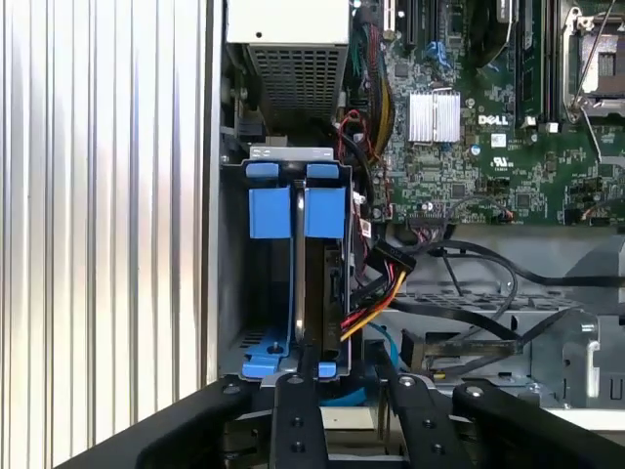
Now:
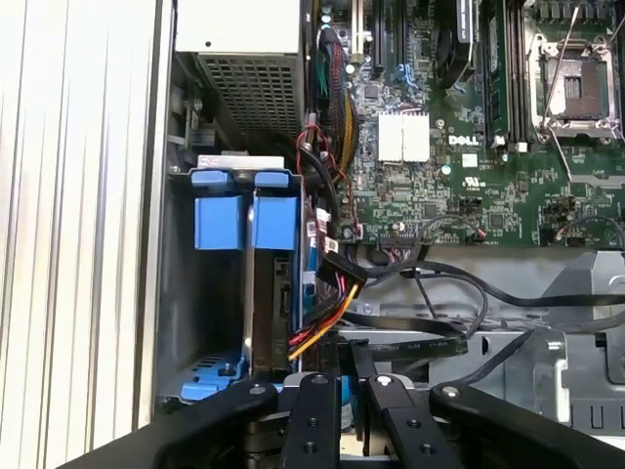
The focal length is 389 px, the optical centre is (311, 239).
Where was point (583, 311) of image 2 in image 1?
[608, 291]
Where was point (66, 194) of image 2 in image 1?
[100, 175]
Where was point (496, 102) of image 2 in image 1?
[529, 81]
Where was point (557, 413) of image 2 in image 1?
[586, 390]
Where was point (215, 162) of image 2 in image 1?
[266, 153]
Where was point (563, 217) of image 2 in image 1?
[589, 197]
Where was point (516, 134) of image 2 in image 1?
[546, 113]
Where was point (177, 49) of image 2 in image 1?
[228, 40]
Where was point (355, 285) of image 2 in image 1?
[403, 272]
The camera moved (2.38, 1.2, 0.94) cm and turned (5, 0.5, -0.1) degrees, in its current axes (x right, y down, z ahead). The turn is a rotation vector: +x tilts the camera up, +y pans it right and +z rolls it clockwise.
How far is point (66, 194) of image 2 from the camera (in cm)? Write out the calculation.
In image 1: (100, 175)
Lens distortion: small
With the camera's turn undone = (100, 175) rotated by (-5, -0.5, 0.1) degrees = (98, 209)
Parallax in x = 98 - 66 = 32 px
Pixels from centre = 98 - 311 = -213 px
Depth = (focal length · move right - pixels from centre · move ahead) / parallax = (389 · 2.38 - (-213) · 0.94) / 32 = (925.82 - (-200.22)) / 32 = 1126.04 / 32 = 35.2 cm
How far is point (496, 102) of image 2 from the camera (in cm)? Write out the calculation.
In image 1: (529, 81)
Lens distortion: small
With the camera's turn undone = (529, 81) rotated by (-5, -0.5, 0.1) degrees = (518, 120)
Parallax in x = 518 - 496 = 22 px
Pixels from centre = 518 - 311 = 207 px
Depth = (focal length · move right - pixels from centre · move ahead) / parallax = (389 · 2.38 - 207 · 0.94) / 22 = (925.82 - 194.58) / 22 = 731.24 / 22 = 33.2 cm
